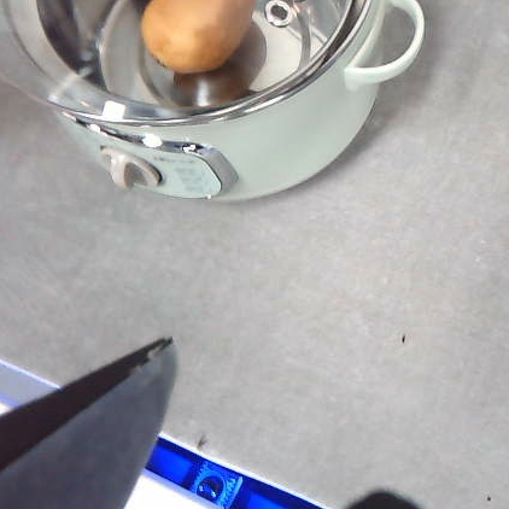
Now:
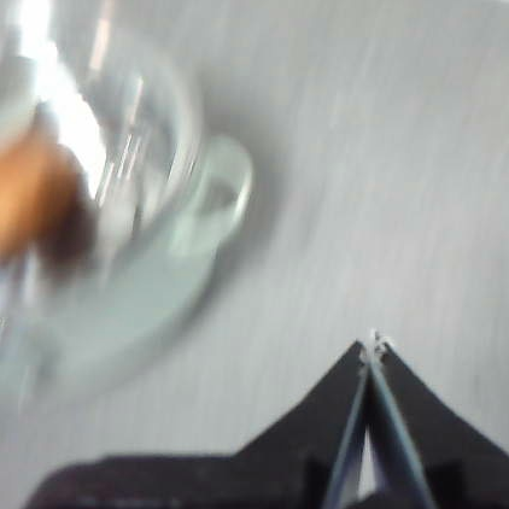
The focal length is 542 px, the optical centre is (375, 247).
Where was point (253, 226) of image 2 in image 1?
[415, 69]
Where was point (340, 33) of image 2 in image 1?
out of view
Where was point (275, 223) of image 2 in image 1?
[437, 68]
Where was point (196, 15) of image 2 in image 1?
out of view
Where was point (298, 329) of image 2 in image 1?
[450, 178]
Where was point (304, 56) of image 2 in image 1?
out of view
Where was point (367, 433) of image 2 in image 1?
on the gripper
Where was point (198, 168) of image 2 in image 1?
out of view
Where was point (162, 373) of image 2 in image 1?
[322, 201]
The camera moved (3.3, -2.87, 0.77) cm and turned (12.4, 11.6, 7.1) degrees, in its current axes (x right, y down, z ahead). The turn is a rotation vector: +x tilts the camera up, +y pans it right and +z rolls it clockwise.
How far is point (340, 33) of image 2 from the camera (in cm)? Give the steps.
In image 1: out of view, so can't triangulate
Depth by eye ≈ 64.3 cm
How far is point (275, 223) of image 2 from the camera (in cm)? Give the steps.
In image 1: (437, 68)
Lens distortion: small
With the camera's turn undone = (437, 68) rotated by (-12.4, -11.6, -7.1) degrees = (312, 192)
Shift in x = 312 - 275 = 37 px
Pixels from centre = 312 - 375 = -63 px
Depth = (focal length * move right - pixels from centre * move ahead) / shift = (542 * 3.3 - (-63) * 0.77) / 37 = (1788.6 - (-48.51)) / 37 = 1837.11 / 37 = 49.7 cm
